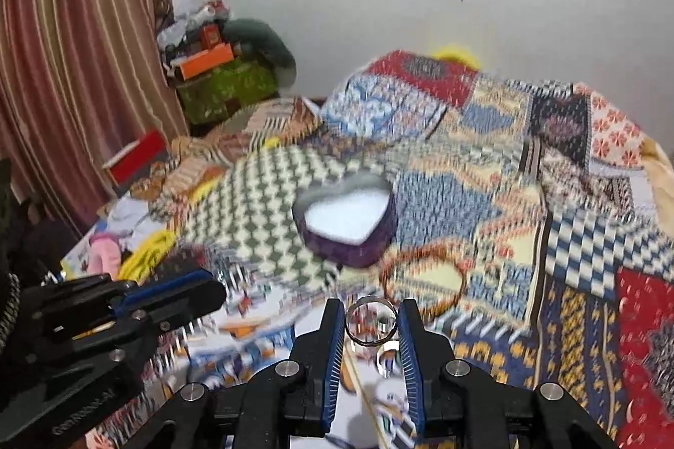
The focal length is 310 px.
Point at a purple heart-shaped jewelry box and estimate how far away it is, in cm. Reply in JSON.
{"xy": [357, 256], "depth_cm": 26.2}
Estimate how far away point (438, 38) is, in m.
1.185
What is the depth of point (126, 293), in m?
0.122
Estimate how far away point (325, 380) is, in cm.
7.8
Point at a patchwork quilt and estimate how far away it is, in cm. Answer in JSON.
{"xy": [542, 194], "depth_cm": 29.3}
